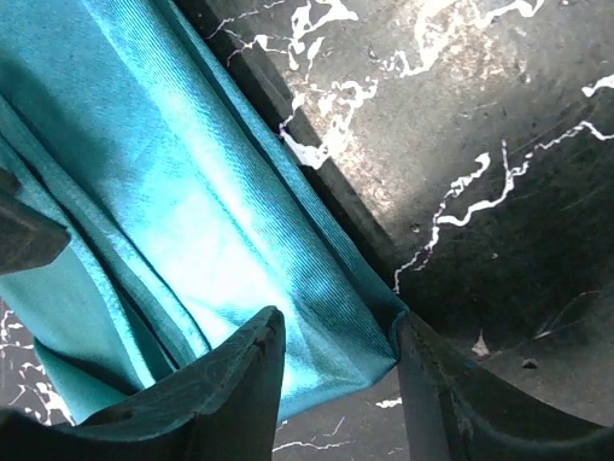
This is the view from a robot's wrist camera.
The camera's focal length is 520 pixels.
farther from camera: the spot at [226, 321] or the spot at [537, 345]?
1. the spot at [537, 345]
2. the spot at [226, 321]
2

Which one is more distant from the lens: the spot at [528, 82] or the spot at [326, 54]?
1. the spot at [528, 82]
2. the spot at [326, 54]
2

How far is the spot at [490, 208] from the spot at [226, 321]?
1. 18.4 cm
2. 9.4 cm
2

distance from camera to the spot at [258, 320]?
1. 8.6 cm
2. 13.3 cm
3. 5.5 cm
4. 20.5 cm
2

Please report the distance between the lens and the spot at [475, 163].
1. 35.8 cm
2. 12.4 cm
3. 60.8 cm
4. 21.0 cm
2

